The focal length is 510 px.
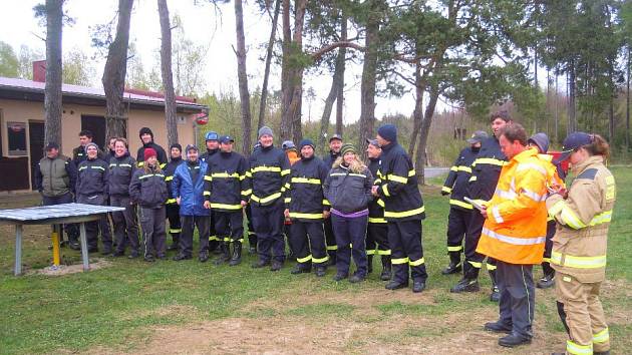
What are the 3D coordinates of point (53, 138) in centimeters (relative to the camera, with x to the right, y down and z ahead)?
(-576, -85, 1122)

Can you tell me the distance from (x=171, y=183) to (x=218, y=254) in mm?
1468

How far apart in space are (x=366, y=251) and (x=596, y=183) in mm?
3771

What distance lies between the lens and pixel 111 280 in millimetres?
7176

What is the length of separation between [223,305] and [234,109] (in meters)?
27.3

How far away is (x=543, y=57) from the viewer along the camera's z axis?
58.8 ft

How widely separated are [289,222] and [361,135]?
411 inches

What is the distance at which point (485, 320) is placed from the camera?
5.25 meters

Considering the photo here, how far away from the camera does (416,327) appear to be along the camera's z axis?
16.6ft

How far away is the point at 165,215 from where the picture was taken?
8500 millimetres

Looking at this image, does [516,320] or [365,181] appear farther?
[365,181]

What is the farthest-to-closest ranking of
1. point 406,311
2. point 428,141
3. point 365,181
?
1. point 428,141
2. point 365,181
3. point 406,311

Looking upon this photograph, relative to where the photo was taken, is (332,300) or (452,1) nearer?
(332,300)

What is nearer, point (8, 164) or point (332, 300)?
point (332, 300)

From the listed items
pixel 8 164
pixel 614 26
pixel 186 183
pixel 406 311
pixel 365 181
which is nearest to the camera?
pixel 406 311

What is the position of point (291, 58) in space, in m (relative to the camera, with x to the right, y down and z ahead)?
(-0.63, -3.03, 13.02)

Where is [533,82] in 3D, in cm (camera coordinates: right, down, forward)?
(648, -283, 1526)

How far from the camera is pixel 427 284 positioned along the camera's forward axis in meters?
6.70

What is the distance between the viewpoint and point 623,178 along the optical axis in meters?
26.2

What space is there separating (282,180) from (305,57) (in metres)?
6.19

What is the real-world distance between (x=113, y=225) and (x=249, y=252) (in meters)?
2.43

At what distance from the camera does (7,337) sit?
4.95 meters

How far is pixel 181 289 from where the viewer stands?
6688mm
